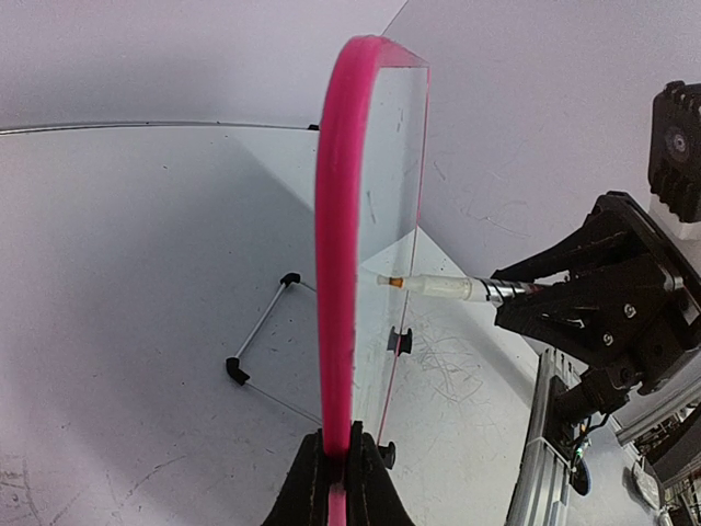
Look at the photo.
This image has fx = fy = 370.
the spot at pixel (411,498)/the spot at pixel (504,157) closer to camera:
the spot at pixel (411,498)
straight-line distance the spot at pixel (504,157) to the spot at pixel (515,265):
602 millimetres
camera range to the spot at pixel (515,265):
165 millimetres
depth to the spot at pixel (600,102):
549 millimetres
